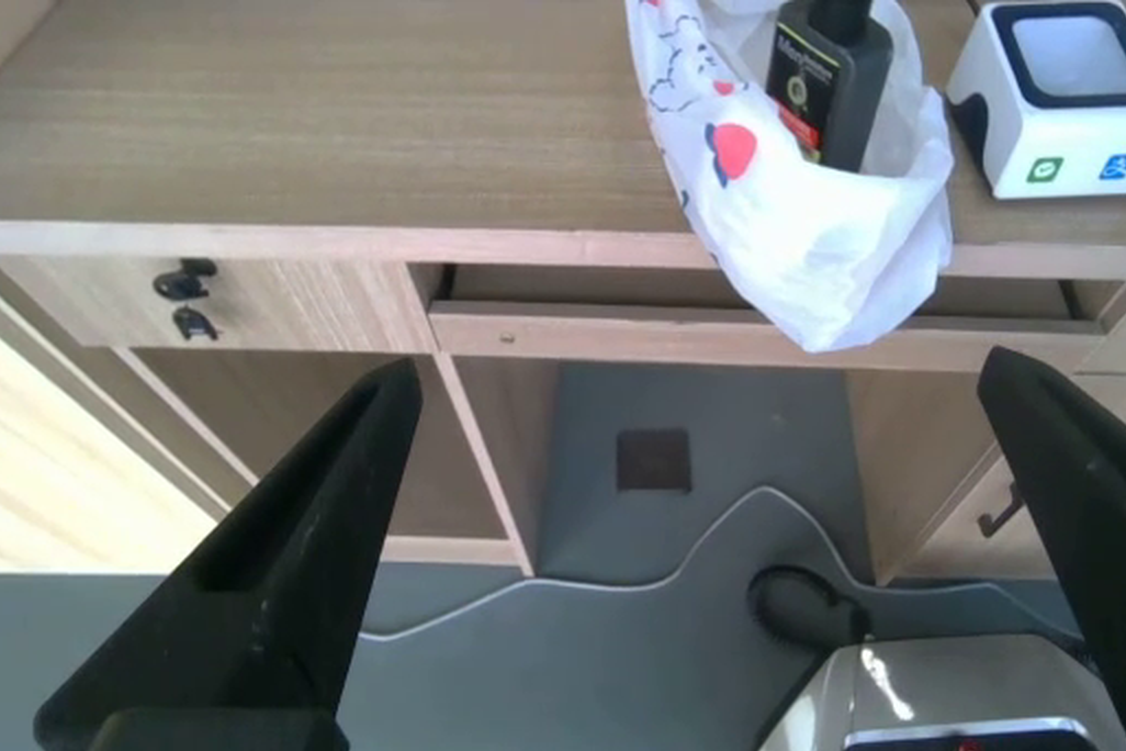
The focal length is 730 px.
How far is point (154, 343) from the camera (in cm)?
56.4
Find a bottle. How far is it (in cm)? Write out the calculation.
Position in the image: (832, 51)
Edges: (768, 70), (881, 90)
Size in pixels = √((881 − 768)² + (90 − 70)²) = 115 px
Actual size ≈ 6.3 cm
Distance from the camera = focal length × actual size / size in pixels = 730 × 6.3 / 115 = 40.0 cm
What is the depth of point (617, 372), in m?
1.206
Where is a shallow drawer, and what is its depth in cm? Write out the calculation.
Position in the image: (286, 306)
Edges: (37, 301), (399, 306)
Size in pixels = √((399 − 37)² + (306 − 301)²) = 362 px
Actual size ≈ 26.6 cm
Distance from the camera = focal length × actual size / size in pixels = 730 × 26.6 / 362 = 53.6 cm
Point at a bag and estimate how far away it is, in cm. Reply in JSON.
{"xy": [828, 240], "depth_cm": 33.5}
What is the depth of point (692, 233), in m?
0.431
